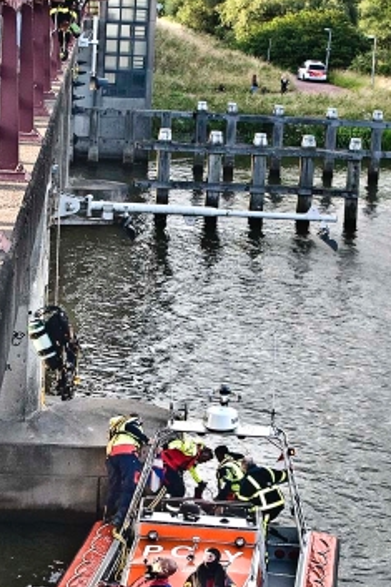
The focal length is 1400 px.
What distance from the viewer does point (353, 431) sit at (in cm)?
2246

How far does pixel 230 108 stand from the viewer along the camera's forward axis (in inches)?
1818

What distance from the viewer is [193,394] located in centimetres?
2382

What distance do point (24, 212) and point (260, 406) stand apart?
14.6 metres

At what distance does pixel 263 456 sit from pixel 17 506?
171 inches

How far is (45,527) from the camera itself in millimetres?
17996

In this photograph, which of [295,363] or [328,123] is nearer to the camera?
[295,363]

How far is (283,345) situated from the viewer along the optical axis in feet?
91.8

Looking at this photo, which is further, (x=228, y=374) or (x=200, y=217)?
(x=200, y=217)

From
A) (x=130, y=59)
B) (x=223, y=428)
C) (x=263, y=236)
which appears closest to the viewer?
(x=223, y=428)

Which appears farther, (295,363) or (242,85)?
(242,85)

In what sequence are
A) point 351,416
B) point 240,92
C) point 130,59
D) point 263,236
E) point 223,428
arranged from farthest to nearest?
point 240,92 > point 130,59 > point 263,236 > point 351,416 > point 223,428

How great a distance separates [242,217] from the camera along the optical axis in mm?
39285

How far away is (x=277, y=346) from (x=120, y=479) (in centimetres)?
1150

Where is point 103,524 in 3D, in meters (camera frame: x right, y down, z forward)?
(-1.12, 2.82, 16.96)

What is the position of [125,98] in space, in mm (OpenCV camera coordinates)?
(-2552, -7100, 51627)

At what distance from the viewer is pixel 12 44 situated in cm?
1098

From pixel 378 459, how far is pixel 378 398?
11.5 ft

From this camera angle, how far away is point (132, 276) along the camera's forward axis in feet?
111

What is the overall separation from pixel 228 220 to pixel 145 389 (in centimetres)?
1799

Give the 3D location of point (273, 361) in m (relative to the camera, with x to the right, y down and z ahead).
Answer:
(1.49, 1.30, 26.64)

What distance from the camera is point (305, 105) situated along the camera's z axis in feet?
215

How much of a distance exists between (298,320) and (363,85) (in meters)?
49.6
